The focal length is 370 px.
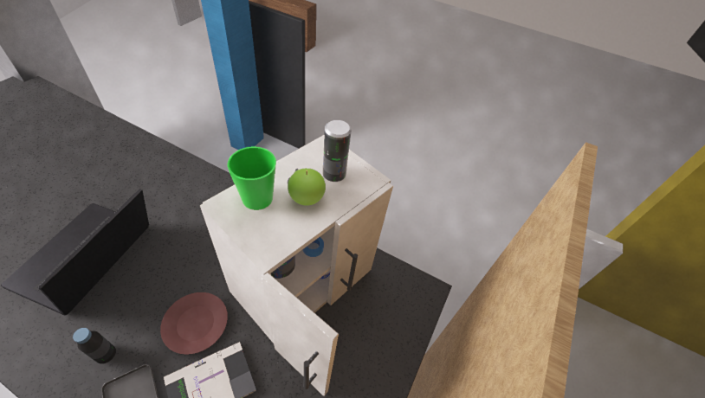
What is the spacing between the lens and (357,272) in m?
1.015

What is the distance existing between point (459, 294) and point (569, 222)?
1.418 meters

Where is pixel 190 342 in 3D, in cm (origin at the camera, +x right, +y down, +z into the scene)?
(-40.7, 35.9, 91.2)

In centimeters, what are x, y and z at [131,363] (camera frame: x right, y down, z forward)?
(-53.1, 39.6, 87.2)

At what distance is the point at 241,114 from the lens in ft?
7.016

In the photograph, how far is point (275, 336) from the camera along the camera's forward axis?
2.734 feet

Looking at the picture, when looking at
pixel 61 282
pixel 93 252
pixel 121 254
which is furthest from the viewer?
pixel 121 254

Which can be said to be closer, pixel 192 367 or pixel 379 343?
pixel 192 367

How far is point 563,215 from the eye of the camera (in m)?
0.575

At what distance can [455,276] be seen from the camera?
6.311 feet

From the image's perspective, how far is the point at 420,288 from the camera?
3.539 ft

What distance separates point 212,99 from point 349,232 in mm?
2323

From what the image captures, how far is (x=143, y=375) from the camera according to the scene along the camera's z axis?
2.809 ft

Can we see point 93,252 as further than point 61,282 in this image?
Yes

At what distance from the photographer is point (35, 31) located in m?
1.483

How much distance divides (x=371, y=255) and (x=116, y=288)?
70.0 cm

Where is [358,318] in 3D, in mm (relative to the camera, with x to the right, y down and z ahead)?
(18, 327, 1001)

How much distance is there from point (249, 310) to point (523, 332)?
0.677 metres

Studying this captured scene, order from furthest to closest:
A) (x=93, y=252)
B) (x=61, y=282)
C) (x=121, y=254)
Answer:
(x=121, y=254) > (x=93, y=252) > (x=61, y=282)

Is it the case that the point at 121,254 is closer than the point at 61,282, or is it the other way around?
the point at 61,282

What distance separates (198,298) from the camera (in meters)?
0.981

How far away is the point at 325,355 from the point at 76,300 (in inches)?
28.32

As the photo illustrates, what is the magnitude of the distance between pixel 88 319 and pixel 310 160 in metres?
0.707
